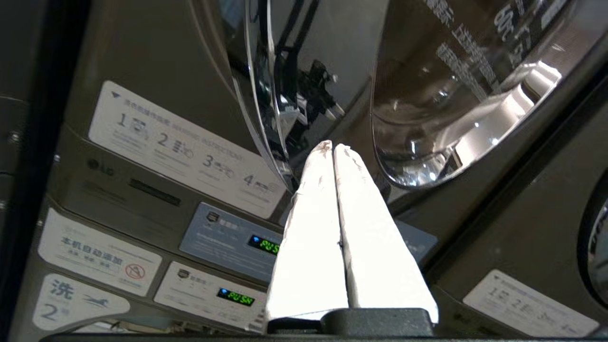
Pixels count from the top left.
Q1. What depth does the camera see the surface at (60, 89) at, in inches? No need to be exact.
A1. ~18 inches

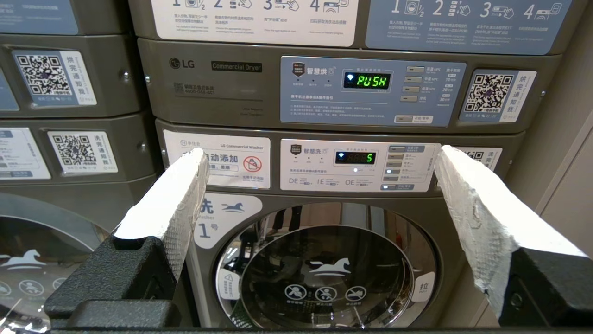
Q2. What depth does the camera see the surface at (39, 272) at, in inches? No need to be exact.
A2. ~28 inches

